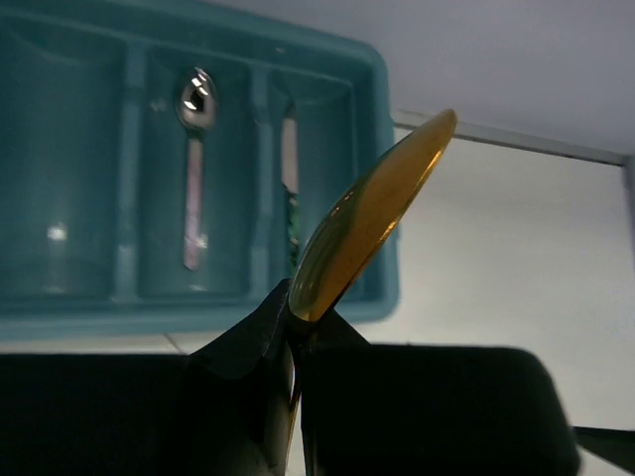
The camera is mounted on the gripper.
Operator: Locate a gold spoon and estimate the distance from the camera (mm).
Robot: x=372, y=219, 89 mm
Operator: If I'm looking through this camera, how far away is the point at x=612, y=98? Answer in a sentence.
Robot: Relative to the camera, the point at x=612, y=98 sits at a depth of 533 mm.
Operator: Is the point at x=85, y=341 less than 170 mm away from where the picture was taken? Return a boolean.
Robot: False
